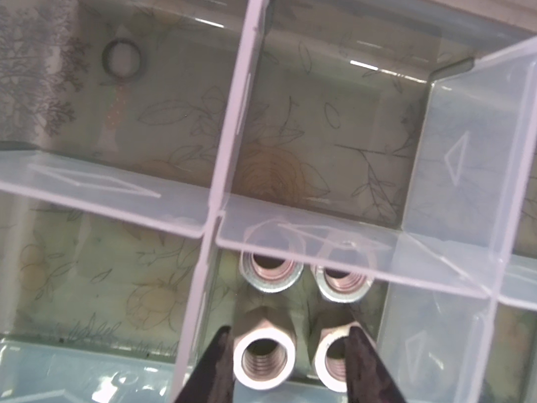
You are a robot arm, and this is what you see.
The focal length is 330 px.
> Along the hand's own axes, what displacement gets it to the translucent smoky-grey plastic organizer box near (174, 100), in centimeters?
Move 4.4 cm to the left, 4.7 cm up and 6.2 cm forward.
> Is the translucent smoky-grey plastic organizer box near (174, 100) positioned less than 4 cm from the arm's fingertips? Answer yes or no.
no
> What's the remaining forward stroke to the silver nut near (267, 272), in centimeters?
3.1 cm more.
